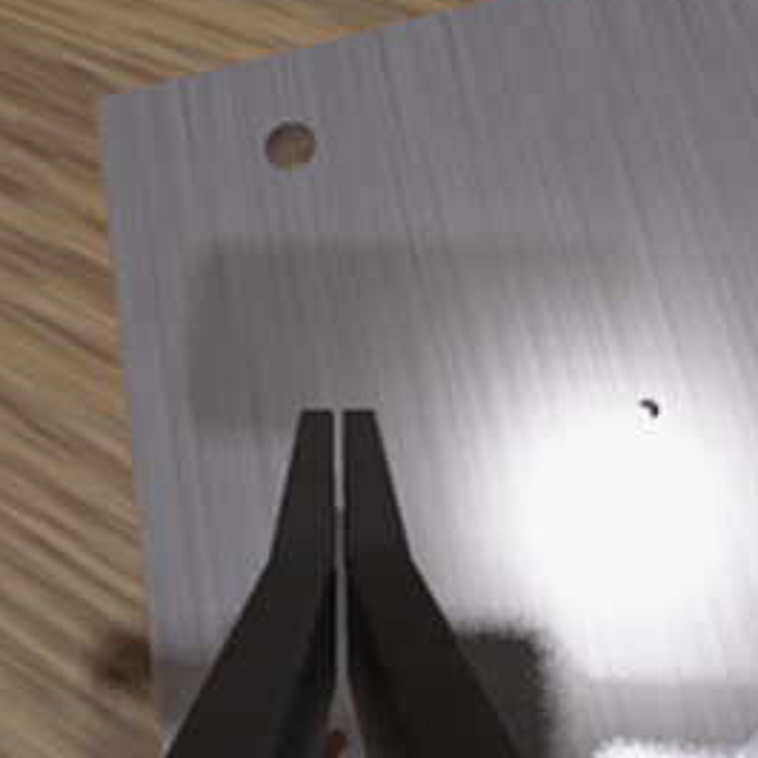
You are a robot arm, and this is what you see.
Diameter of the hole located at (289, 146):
1cm
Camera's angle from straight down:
14°
